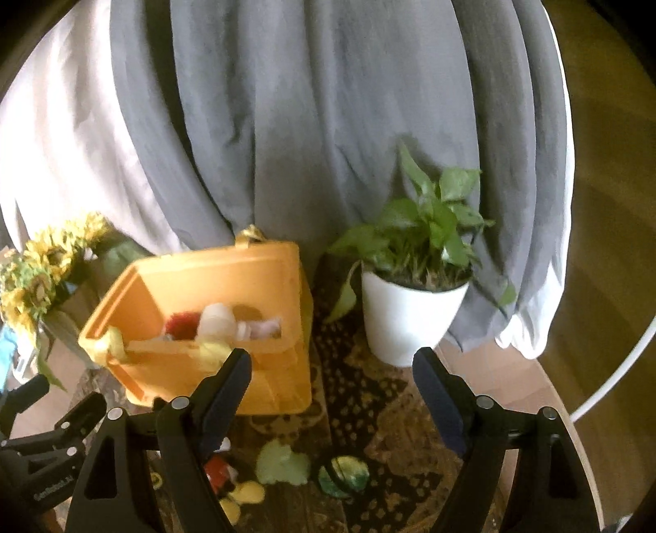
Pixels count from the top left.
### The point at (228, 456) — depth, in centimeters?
23.4 centimeters or so.

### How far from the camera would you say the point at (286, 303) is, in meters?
I'd say 0.254 meters.

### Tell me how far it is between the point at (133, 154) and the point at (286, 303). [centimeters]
That's roughly 41.3 centimeters.

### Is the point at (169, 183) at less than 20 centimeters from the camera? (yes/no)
no

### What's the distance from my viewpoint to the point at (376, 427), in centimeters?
Approximately 27.3 centimeters.

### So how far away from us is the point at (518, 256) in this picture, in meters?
The depth is 0.246 meters.

